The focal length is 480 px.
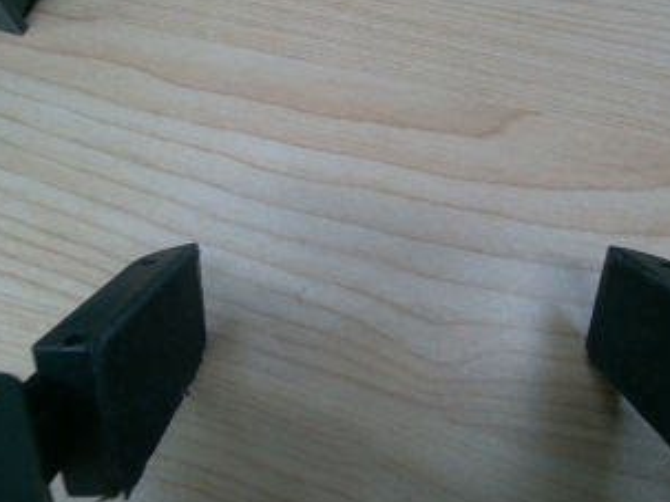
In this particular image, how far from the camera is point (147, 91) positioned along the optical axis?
0.138 metres

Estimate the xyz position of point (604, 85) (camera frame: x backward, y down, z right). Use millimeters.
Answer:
(-135, -48, 77)

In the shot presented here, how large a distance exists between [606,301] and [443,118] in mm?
68

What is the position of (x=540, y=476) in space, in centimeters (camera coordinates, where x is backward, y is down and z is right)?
(-9.0, 4.3, 3.9)

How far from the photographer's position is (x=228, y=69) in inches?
5.57

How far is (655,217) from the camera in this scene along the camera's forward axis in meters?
0.115

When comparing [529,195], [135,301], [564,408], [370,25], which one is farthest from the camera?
[370,25]

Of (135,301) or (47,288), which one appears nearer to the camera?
(135,301)

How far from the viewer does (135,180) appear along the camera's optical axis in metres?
0.124

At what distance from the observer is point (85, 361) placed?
0.194ft

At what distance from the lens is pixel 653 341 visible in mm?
73

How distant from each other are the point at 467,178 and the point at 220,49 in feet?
0.275

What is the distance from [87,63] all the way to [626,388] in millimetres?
160

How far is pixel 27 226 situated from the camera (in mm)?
119

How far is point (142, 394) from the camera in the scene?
7.0 cm

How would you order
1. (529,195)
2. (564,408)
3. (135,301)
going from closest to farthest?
(135,301) < (564,408) < (529,195)

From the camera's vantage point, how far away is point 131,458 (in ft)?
0.219

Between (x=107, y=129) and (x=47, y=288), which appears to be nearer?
(x=47, y=288)

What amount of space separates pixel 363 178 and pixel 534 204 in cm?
4.3

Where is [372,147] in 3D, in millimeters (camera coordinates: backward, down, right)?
(-127, -27, 10)

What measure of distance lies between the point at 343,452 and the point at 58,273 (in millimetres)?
77

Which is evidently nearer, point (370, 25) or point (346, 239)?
point (346, 239)

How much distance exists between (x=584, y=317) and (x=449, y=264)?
0.103 ft
